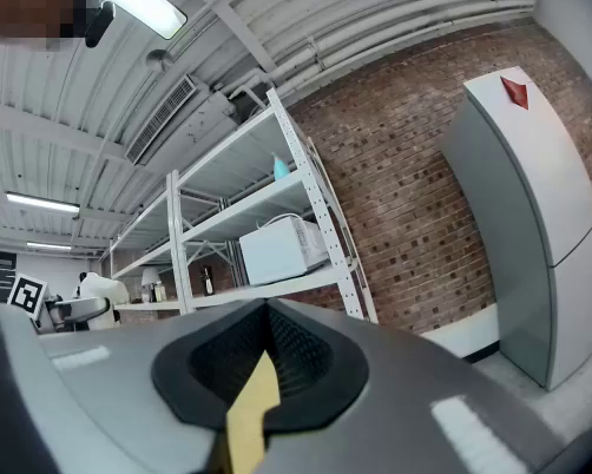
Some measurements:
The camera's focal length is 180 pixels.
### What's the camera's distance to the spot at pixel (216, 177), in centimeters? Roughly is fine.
121 cm

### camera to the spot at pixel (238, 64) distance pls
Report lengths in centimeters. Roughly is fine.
112 cm

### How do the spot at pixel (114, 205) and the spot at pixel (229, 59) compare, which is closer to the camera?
The spot at pixel (229, 59)

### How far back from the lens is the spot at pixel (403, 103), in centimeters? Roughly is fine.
109 cm

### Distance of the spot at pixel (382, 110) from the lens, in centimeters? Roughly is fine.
116 cm

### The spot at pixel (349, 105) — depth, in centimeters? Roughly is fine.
126 cm

